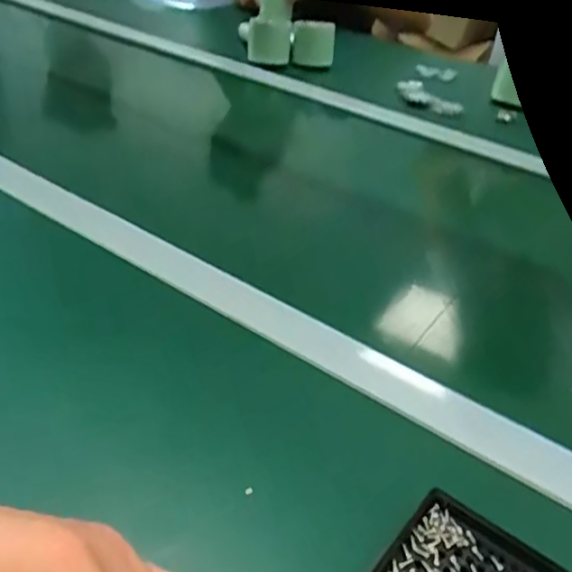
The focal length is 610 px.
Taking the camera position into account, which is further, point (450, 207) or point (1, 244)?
point (450, 207)

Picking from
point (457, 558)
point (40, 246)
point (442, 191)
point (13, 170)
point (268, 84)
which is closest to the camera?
point (457, 558)

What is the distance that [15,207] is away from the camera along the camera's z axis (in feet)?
1.760

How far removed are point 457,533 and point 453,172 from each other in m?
1.292

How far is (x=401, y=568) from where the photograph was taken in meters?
0.283

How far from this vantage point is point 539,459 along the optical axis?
1.276ft

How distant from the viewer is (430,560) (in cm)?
29.0

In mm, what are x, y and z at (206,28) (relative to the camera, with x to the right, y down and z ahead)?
(-169, -544, 1293)

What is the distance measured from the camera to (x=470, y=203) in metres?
1.521

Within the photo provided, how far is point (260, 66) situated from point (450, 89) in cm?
31.3

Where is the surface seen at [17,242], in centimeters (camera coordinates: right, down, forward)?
(-23.6, -3.8, 53.9)

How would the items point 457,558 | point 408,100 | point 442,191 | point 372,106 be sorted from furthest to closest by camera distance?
point 442,191 → point 372,106 → point 408,100 → point 457,558

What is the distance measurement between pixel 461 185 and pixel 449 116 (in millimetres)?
719

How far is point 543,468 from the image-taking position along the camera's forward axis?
0.385 m

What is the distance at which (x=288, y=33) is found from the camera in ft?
3.006

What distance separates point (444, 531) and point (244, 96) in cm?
91.3

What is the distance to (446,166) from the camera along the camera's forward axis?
149.3 centimetres

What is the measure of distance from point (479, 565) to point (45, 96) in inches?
58.40

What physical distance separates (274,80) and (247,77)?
0.197ft

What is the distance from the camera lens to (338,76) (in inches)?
40.34

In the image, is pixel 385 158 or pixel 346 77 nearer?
pixel 346 77

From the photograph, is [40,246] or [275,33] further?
[275,33]

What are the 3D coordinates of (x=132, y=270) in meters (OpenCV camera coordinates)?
(-0.128, -0.013, 0.508)
